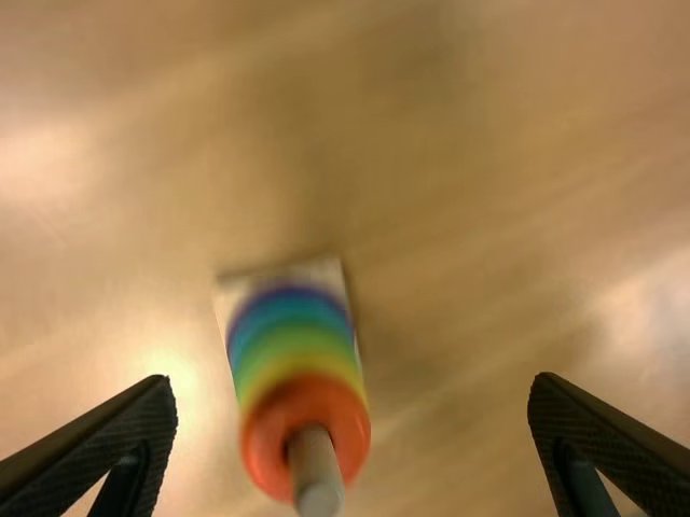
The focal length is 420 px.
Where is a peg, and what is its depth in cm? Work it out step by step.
Pixel: (315, 474)
Endpoints: (291, 475), (339, 469)
Size in pixels = sqrt((339 - 291)^2 + (475 - 469)^2) = 48 px
True size: about 1.4 cm
Distance from the camera = focal length * true size / size in pixels = 420 * 1.4 / 48 = 12.2 cm
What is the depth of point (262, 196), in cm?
28.2
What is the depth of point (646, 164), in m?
0.339
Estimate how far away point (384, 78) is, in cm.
29.2
